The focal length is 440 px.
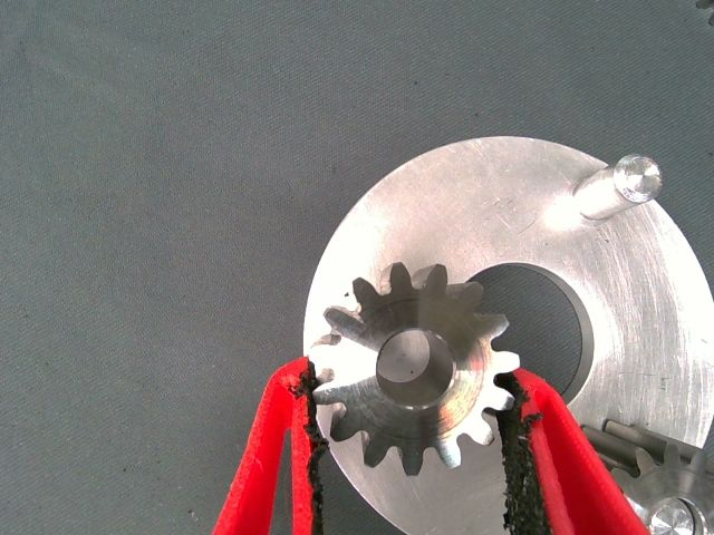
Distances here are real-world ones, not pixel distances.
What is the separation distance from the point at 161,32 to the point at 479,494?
175 millimetres

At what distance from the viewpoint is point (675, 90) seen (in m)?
0.153

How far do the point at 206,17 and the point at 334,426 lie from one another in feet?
0.443

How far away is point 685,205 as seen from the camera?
14.7 centimetres

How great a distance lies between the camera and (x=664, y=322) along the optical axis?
0.135 m

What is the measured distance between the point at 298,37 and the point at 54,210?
0.310ft

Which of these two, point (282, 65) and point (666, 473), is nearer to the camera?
point (666, 473)

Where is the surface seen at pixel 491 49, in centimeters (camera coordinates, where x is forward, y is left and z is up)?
(14.8, -4.4, 7.7)

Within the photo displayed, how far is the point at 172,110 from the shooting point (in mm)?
137

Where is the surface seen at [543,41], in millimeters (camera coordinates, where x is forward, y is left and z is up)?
(150, -63, 81)

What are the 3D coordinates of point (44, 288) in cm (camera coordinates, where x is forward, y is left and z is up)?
(12.9, 9.6, -0.5)

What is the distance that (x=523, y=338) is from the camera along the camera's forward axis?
0.453 ft

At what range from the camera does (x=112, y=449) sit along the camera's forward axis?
0.126m

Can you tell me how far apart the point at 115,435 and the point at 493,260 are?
0.124m

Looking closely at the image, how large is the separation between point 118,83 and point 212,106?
0.100ft

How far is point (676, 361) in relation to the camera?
13.4 centimetres

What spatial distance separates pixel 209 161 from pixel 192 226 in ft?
0.071

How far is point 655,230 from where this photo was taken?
0.137 meters

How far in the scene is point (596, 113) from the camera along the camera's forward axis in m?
0.149

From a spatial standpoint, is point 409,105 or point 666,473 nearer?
point 666,473

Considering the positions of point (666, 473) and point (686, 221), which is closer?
point (666, 473)
